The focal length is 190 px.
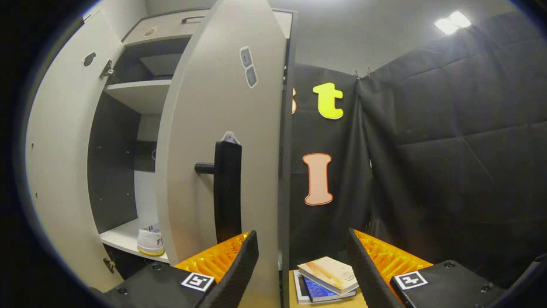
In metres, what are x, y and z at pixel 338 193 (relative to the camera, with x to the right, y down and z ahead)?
(0.366, 0.258, 0.999)

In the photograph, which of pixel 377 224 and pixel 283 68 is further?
pixel 377 224

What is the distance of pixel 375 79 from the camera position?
0.959m

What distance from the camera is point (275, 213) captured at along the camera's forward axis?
34.1 centimetres

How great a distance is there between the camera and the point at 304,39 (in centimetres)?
106.0

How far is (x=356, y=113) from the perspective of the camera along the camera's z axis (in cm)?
109.5

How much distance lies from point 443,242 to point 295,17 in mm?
1099

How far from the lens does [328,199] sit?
0.974 metres

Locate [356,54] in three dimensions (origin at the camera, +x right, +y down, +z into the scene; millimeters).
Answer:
(596, -871, 1112)

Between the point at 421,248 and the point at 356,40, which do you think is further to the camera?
the point at 356,40

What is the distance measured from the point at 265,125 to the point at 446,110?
0.763m

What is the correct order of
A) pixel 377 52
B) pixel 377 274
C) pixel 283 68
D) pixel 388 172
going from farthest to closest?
1. pixel 377 52
2. pixel 388 172
3. pixel 283 68
4. pixel 377 274

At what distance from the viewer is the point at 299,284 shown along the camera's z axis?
1.883 feet

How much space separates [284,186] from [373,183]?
2.741 feet

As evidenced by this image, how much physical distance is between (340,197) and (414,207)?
0.436 meters

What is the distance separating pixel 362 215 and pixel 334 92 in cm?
89.0

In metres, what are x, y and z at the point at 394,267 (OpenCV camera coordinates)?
(0.066, 0.076, 0.071)

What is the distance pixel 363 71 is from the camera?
115.0cm

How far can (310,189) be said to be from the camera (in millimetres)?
955

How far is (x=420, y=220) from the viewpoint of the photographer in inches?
23.51

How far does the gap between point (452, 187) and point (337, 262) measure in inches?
23.68

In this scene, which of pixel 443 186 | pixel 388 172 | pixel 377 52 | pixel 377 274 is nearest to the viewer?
pixel 377 274

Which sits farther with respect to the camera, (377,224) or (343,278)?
(377,224)
